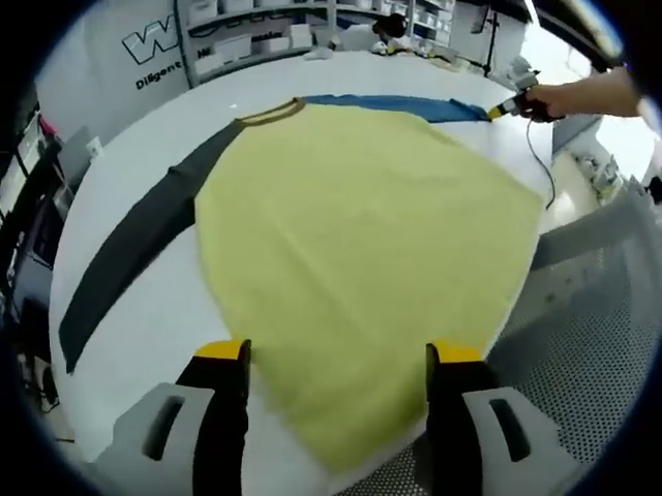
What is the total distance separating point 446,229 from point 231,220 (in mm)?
194

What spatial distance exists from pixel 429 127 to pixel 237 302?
0.34 m

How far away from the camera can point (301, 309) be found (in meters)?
0.14

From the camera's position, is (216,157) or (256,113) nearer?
(216,157)

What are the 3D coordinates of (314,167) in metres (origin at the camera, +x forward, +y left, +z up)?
(0.222, 0.022, 0.085)

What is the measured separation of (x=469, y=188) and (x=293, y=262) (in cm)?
20.5

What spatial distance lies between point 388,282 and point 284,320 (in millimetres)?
76

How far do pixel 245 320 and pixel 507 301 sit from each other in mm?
207

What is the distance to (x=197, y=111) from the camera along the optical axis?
1.265ft

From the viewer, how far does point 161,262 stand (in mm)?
160

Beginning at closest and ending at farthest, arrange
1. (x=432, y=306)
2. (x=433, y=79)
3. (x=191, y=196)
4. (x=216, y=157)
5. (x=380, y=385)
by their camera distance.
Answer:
(x=380, y=385)
(x=432, y=306)
(x=191, y=196)
(x=216, y=157)
(x=433, y=79)

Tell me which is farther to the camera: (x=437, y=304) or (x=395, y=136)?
(x=395, y=136)

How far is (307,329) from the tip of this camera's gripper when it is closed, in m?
0.02

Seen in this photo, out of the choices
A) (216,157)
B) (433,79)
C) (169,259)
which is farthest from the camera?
(433,79)

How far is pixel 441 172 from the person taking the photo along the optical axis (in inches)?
8.78

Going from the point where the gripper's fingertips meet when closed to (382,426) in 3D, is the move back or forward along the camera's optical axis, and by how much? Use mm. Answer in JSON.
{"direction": "back", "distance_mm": 25}

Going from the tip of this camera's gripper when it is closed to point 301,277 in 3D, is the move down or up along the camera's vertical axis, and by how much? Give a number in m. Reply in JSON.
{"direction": "up", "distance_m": 0.029}

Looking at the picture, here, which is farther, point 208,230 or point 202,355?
point 208,230

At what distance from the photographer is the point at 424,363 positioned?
12.0 centimetres

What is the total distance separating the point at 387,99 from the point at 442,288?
37.8 centimetres

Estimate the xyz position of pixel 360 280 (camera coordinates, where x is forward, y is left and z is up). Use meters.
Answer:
(0.153, -0.018, -0.023)

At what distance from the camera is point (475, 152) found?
25.7cm

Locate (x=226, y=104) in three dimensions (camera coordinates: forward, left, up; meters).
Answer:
(0.378, 0.250, 0.327)

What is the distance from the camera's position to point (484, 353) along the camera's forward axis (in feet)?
0.39

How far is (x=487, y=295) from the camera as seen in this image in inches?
5.64

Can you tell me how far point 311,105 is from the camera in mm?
317

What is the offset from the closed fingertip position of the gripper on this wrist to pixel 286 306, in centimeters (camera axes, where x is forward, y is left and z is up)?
(1.9, 3.1, 1.0)
